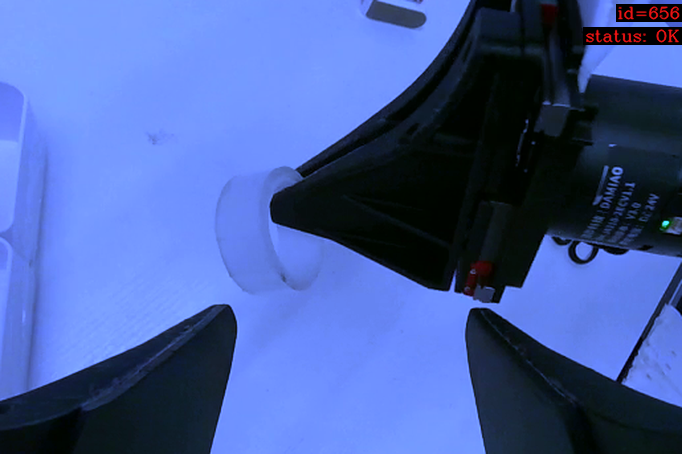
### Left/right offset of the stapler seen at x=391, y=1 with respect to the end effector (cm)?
right: 2.4 cm

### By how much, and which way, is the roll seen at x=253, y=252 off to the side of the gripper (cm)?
left: 3.8 cm

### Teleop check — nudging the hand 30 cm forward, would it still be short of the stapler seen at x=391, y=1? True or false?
true

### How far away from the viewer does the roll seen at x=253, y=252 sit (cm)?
19.5 cm

